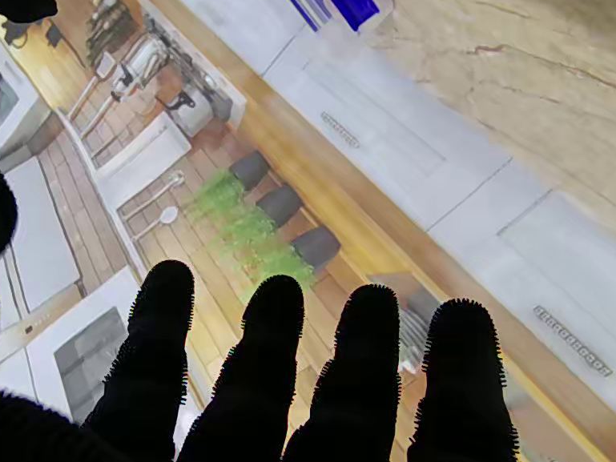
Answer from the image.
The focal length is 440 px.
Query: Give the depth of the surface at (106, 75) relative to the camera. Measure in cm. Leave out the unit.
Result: 78.4
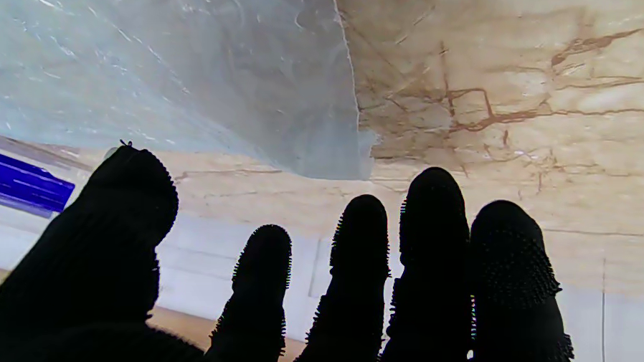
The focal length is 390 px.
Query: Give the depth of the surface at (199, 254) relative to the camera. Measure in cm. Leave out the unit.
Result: 49.8
